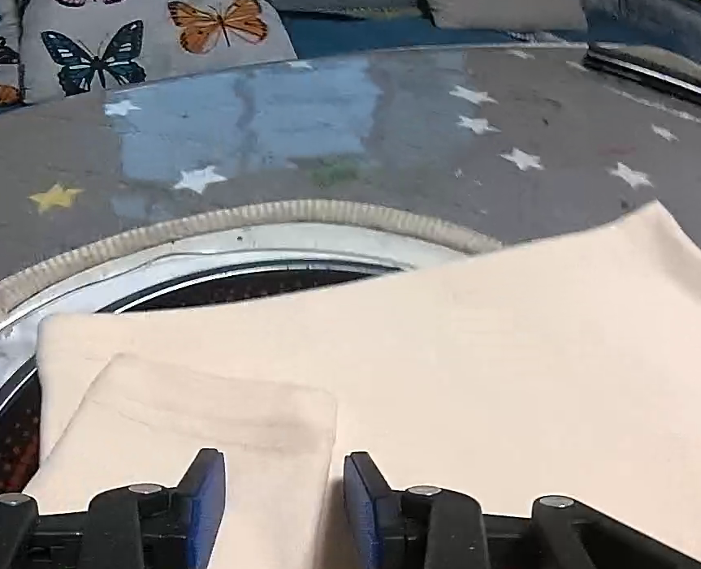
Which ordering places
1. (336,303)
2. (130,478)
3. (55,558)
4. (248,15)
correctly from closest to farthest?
(55,558) → (130,478) → (336,303) → (248,15)

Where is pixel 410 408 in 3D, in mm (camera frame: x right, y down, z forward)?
(20, 40, 190)

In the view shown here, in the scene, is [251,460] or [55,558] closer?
[55,558]

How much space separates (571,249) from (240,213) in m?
0.15

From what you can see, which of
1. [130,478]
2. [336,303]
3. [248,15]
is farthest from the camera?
[248,15]

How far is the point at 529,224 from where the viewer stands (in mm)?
280

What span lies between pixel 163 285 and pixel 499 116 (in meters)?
0.25

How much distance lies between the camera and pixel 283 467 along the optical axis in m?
0.16

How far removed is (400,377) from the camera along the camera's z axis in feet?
0.66

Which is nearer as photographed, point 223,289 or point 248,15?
point 223,289

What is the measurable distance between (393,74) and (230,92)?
120 millimetres

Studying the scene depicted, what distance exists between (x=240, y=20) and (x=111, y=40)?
290 mm

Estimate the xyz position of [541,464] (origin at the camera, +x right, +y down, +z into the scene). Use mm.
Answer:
(60, 55, 175)

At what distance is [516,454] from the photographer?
0.18 metres

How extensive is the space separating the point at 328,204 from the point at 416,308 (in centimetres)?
7.6

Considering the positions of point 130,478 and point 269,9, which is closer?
point 130,478

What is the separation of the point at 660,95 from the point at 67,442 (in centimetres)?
51.9

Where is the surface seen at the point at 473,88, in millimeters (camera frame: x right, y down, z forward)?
(90, -139, 410)

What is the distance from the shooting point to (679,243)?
0.25 meters

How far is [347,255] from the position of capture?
25.1 cm

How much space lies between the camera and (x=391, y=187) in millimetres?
294

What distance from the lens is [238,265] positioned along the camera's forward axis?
241 millimetres

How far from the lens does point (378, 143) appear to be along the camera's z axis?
32.9cm
